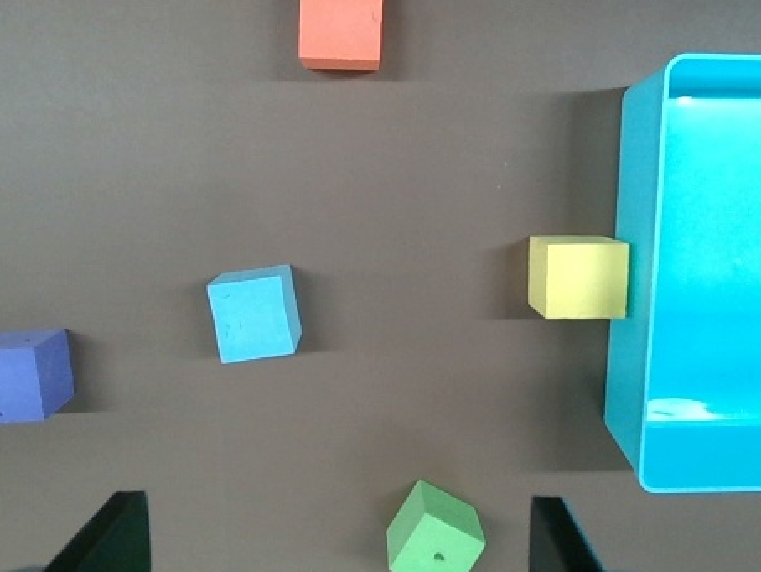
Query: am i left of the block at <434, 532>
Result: yes
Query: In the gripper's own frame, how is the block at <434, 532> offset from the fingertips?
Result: right: 5.2 cm, down: 19.2 cm, forward: 34.3 cm
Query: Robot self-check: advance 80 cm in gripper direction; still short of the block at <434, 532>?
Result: no
